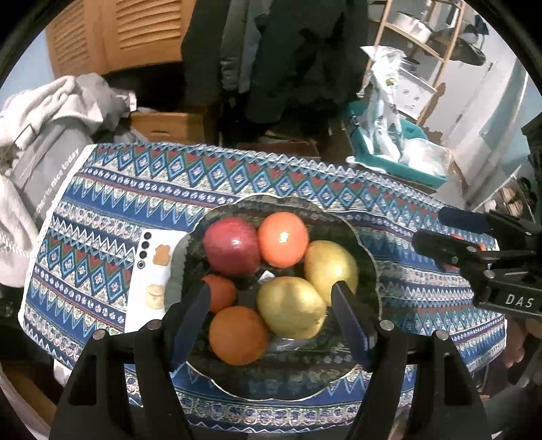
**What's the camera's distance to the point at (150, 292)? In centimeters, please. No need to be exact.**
22 cm.

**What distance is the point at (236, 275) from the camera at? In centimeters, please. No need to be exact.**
22 cm.

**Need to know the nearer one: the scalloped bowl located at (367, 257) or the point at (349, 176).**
The scalloped bowl located at (367, 257).

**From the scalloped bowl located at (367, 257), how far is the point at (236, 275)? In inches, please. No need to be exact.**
6 in.

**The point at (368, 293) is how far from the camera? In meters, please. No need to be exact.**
0.21 m.

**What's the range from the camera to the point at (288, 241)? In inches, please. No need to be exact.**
9 in.

